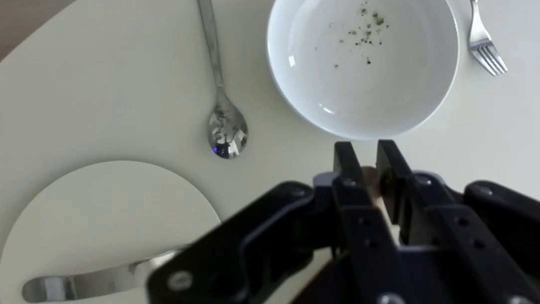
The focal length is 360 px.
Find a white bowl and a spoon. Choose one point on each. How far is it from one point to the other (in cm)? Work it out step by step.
White bowl: at (364, 88), depth: about 37.7 cm
Spoon: at (227, 134), depth: about 34.5 cm
Gap in the image plane: about 14.4 cm
Depth gap = 37.7 - 34.5 = 3.2 cm
Total distance = sqrt(gap in the image plane^2 + depth gap^2) = sqrt(14.4^2 + 3.2^2) = 14.8 cm
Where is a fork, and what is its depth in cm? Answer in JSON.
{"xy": [481, 47], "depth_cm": 39.6}
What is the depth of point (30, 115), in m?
0.351
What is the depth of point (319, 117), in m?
0.339
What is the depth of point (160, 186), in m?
0.352
